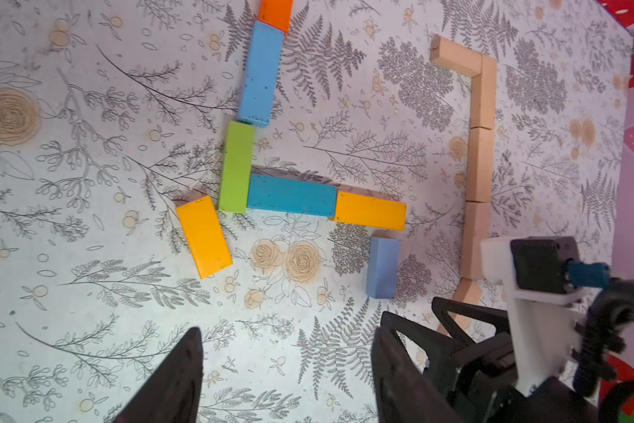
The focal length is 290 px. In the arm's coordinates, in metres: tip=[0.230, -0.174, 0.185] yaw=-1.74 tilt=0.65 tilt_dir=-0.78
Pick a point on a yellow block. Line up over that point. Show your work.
Yellow block: pixel (198, 216)
Where the gripper would land: (214, 249)
Error right in the image ≈ -0.014 m
Error up in the image ≈ 0.026 m
Image right, in the arm's axes = (cos(yaw), sin(yaw)) = (cos(-1.74), sin(-1.74)) = (-0.168, -0.986)
Image up, in the arm's axes = (-sin(yaw), cos(yaw)) = (0.986, -0.168)
Move = error right × image right + error up × image up = -0.014 × (-0.168, -0.986) + 0.026 × (0.986, -0.168) = (0.028, 0.009) m
New position = tip + move = (0.230, -0.174) + (0.028, 0.009) = (0.258, -0.165) m
Distance to move = √(0.028² + 0.009²) = 0.029 m
Lined up to begin with (within 0.02 m)? 0.029 ≥ 0.02, so no
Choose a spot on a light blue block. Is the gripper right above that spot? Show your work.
Light blue block: pixel (384, 248)
Where the gripper would land: (214, 249)
Error right in the image ≈ 0.179 m
Error up in the image ≈ -0.013 m
Image right, in the arm's axes = (cos(yaw), sin(yaw)) = (cos(-1.74), sin(-1.74)) = (-0.168, -0.986)
Image up, in the arm's axes = (-sin(yaw), cos(yaw)) = (0.986, -0.168)
Move = error right × image right + error up × image up = 0.179 × (-0.168, -0.986) + (-0.013) × (0.986, -0.168) = (-0.043, -0.174) m
New position = tip + move = (0.230, -0.174) + (-0.043, -0.174) = (0.187, -0.348) m
Distance to move = √((-0.043)² + (-0.174)²) = 0.179 m
Lined up (within 0.02 m)? 0.179 ≥ 0.02, so no
